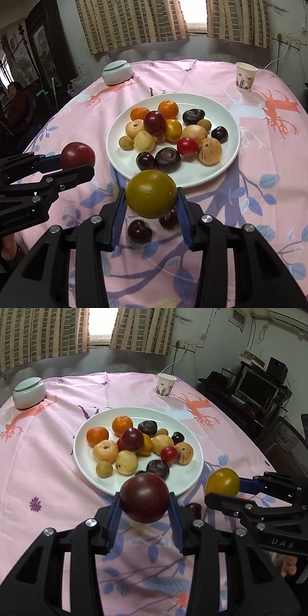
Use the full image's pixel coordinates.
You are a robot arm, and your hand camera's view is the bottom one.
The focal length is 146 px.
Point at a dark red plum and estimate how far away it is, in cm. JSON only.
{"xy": [144, 496], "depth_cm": 9.8}
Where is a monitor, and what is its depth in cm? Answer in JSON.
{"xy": [258, 389], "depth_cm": 99.6}
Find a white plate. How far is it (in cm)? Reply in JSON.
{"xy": [87, 471], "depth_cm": 22.3}
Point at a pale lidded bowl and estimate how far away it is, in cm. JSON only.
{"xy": [29, 392], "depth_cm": 33.6}
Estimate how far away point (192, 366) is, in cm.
114.3
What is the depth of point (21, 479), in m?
0.204
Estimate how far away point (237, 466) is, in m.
0.319
